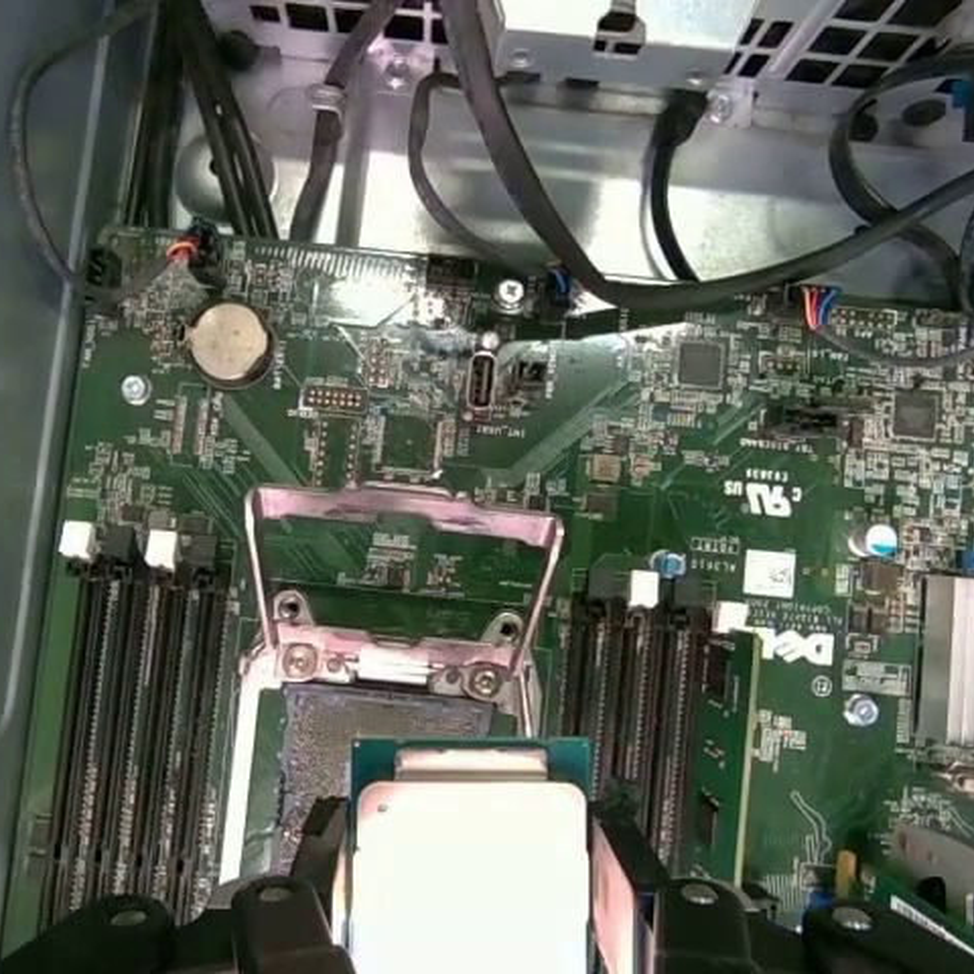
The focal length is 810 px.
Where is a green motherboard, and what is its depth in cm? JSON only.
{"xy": [725, 467], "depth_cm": 21.0}
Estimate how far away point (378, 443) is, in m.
0.210
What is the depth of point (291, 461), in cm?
21.0
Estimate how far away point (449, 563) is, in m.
0.208
